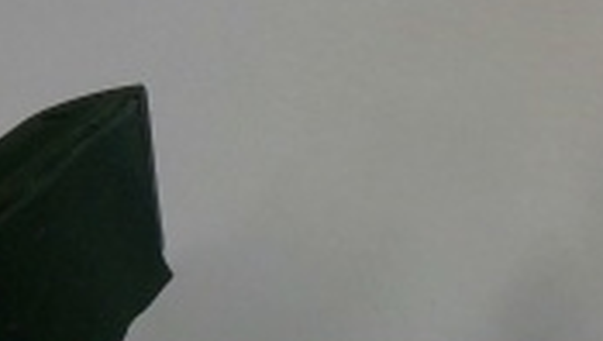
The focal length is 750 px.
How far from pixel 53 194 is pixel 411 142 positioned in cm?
18.6

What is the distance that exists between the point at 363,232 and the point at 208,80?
80 millimetres

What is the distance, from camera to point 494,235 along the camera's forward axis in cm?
22.7

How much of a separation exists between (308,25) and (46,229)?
221 mm

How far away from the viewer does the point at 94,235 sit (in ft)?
0.27

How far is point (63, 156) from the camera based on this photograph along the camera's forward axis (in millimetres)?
76

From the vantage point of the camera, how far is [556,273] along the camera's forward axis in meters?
0.22

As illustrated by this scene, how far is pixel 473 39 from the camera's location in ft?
0.92

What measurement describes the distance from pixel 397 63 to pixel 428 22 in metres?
0.03

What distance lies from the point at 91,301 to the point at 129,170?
14 millimetres

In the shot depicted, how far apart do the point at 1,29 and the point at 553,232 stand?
0.20m

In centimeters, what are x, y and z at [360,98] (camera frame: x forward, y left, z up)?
(26.3, -2.1, 2.5)

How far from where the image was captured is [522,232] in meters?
0.23

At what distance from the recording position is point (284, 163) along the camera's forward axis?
246 millimetres

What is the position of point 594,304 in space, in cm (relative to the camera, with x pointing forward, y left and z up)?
(21.2, -8.5, -4.0)

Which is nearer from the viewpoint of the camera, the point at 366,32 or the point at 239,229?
the point at 239,229

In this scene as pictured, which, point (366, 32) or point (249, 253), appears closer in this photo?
point (249, 253)

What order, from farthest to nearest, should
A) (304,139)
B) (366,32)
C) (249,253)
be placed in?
(366,32)
(304,139)
(249,253)

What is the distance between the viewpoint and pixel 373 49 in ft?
0.91

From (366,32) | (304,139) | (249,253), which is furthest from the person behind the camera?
(366,32)

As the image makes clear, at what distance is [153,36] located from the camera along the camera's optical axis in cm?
28.1

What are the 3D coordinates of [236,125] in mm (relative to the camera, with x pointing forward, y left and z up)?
(256, 21, 15)

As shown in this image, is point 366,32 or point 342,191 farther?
point 366,32
